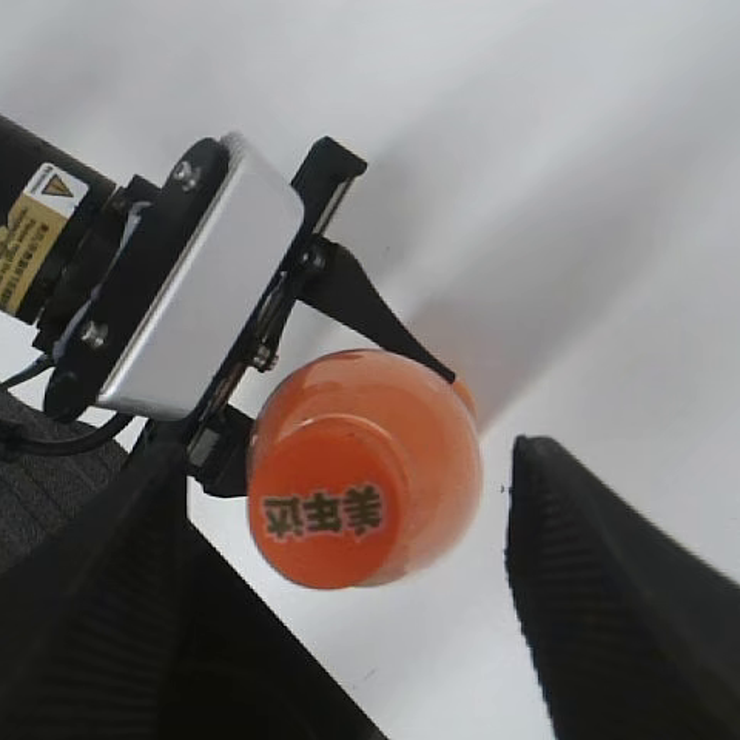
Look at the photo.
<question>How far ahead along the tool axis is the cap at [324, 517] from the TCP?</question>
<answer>Around 0.4 in to go.</answer>
